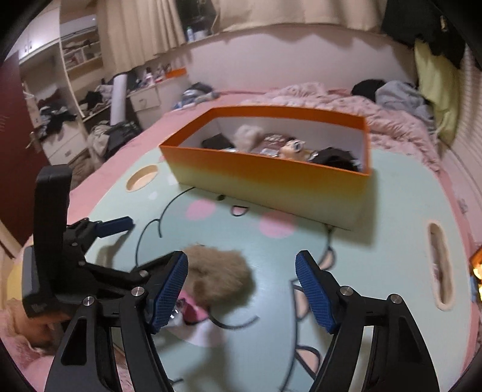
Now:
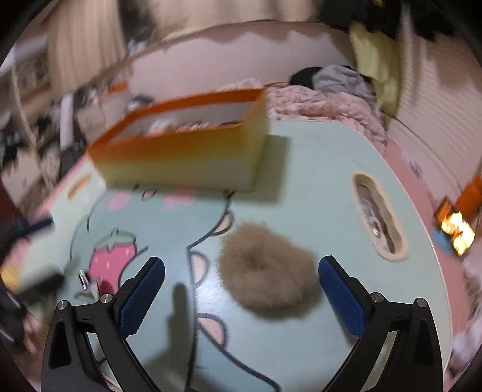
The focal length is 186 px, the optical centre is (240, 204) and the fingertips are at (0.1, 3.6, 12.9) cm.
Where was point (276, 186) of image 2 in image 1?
[370, 227]
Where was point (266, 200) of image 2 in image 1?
[363, 242]
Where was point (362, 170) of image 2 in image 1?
[435, 219]
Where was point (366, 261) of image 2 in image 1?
[426, 308]
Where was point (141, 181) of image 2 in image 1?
[227, 194]
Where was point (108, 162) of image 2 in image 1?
[186, 165]
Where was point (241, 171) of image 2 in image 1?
[348, 212]
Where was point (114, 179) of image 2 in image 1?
[191, 183]
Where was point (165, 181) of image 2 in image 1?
[257, 200]
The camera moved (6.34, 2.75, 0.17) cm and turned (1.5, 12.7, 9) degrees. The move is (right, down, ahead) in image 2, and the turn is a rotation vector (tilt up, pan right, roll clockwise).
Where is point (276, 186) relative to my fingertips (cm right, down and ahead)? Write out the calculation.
In image 1: (370, 227)
Lens distortion: too large to triangulate
Depth ~ 17.8 cm
Right of the camera = (x - centre x) * depth / focal length = (276 - 240) * 17.8 / 186 = 3.4 cm
Down from the camera = (y - centre y) * depth / focal length = (186 - 204) * 17.8 / 186 = -1.7 cm
Offset = (right, down, depth) - fingertips = (3.4, -1.7, 17.8) - (0.1, 3.6, 12.9) = (3.3, -5.3, 4.9) cm
If I closed now, would that point be between the fingertips? no
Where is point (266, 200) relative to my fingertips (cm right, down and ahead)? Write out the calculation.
In image 1: (363, 242)
Lens distortion: too large to triangulate
Depth ~ 16.8 cm
Right of the camera = (x - centre x) * depth / focal length = (266 - 240) * 16.8 / 186 = 2.3 cm
Down from the camera = (y - centre y) * depth / focal length = (200 - 204) * 16.8 / 186 = -0.4 cm
Offset = (right, down, depth) - fingertips = (2.3, -0.4, 16.8) - (0.1, 3.6, 12.9) = (2.2, -4.0, 3.9) cm
If I closed now, would that point be between the fingertips? no
